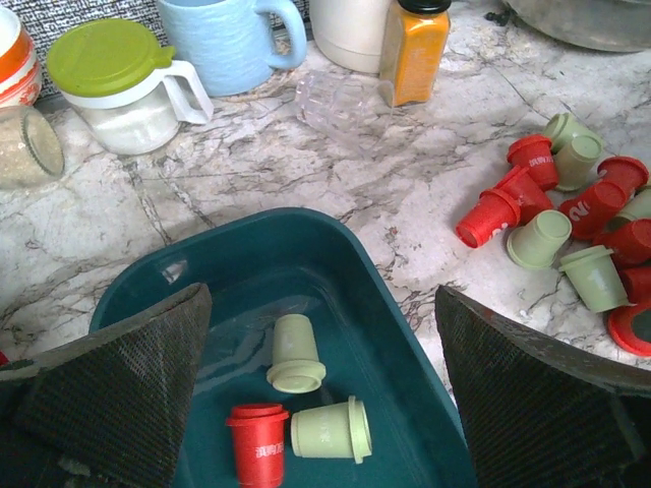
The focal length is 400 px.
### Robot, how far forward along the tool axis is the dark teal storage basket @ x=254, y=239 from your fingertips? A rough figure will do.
0.09 metres.

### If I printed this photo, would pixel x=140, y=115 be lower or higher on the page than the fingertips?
Higher.

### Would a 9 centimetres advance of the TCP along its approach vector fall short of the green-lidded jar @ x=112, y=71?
Yep.

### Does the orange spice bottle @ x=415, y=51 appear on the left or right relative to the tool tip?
Right.

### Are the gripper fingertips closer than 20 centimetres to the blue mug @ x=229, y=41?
Nope.

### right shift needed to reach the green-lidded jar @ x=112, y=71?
Nope.

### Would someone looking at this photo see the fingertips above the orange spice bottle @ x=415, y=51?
Nope.

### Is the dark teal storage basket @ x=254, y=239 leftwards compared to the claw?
Yep.

